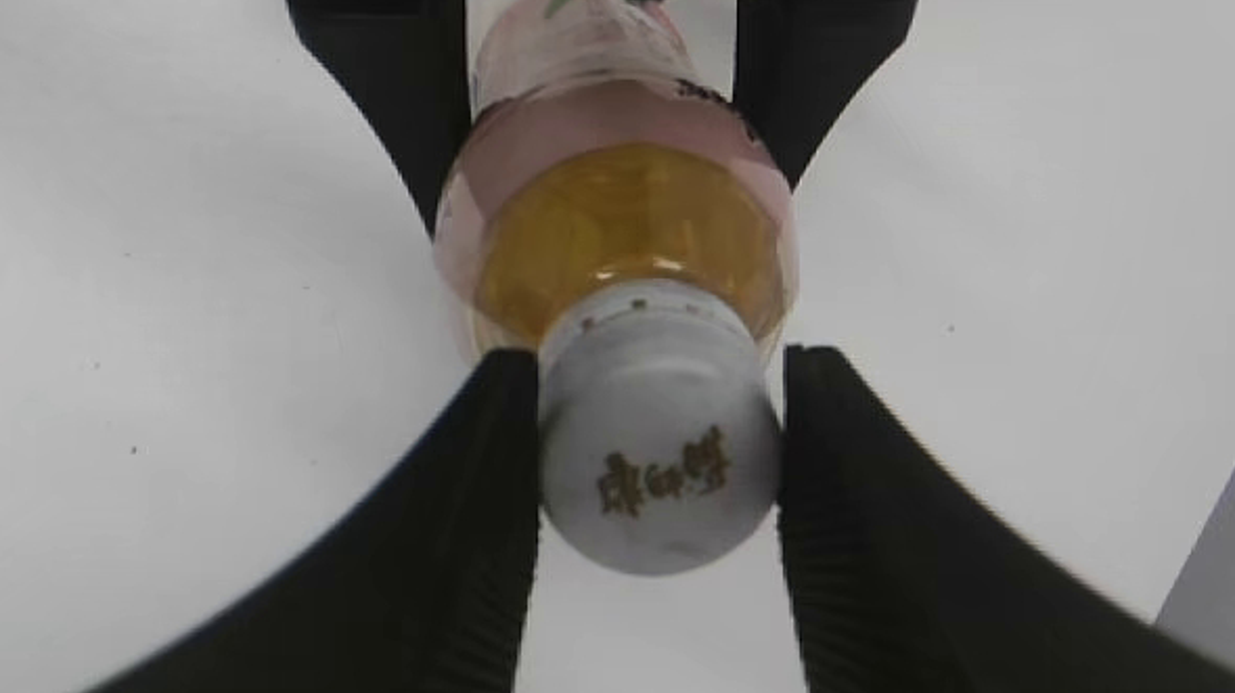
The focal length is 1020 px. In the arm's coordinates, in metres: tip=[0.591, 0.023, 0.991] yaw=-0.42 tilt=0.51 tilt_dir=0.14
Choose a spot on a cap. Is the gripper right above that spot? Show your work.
Cap: pixel (660, 453)
Where the gripper would land: (665, 431)
Offset right in the image ≈ -0.005 m
Offset up in the image ≈ 0.001 m
Image right, in the arm's axes = (cos(yaw), sin(yaw)) = (cos(-0.42), sin(-0.42)) = (0.913, -0.408)
Image up, in the arm's axes = (-sin(yaw), cos(yaw)) = (0.408, 0.913)
Move = offset right * image right + offset up * image up = -0.005 * (0.913, -0.408) + 0.001 * (0.408, 0.913) = (-0.004, 0.003) m
Goal = tip + move = (0.591, 0.023) + (-0.004, 0.003) = (0.587, 0.026) m
Length of the move = sqrt((-0.004)^2 + 0.003^2) = 0.005 m
Lined up (within 0.02 m)? 0.005 < 0.02, so yes
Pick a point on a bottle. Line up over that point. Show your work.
Bottle: pixel (618, 222)
Where the gripper would land: (665, 431)
Offset right in the image ≈ 0.001 m
Offset up in the image ≈ 0.022 m
Image right, in the arm's axes = (cos(yaw), sin(yaw)) = (cos(-0.42), sin(-0.42)) = (0.913, -0.408)
Image up, in the arm's axes = (-sin(yaw), cos(yaw)) = (0.408, 0.913)
Move = offset right * image right + offset up * image up = 0.001 * (0.913, -0.408) + 0.022 * (0.408, 0.913) = (0.010, 0.020) m
Goal = tip + move = (0.591, 0.023) + (0.010, 0.020) = (0.601, 0.043) m
Length of the move = sqrt(0.010^2 + 0.020^2) = 0.022 m
Lined up already (within 0.02 m)? 0.022 >= 0.02, so no
